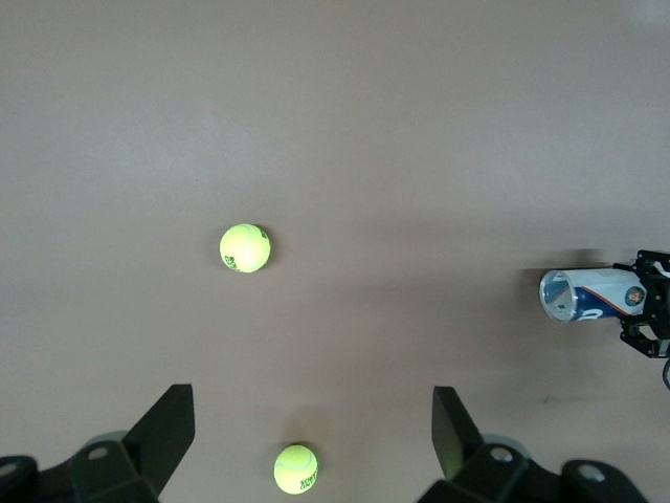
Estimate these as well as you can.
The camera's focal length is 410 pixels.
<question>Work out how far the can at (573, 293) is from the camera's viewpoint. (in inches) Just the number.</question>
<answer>21.0</answer>
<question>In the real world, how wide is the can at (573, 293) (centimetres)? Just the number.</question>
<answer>6.9</answer>
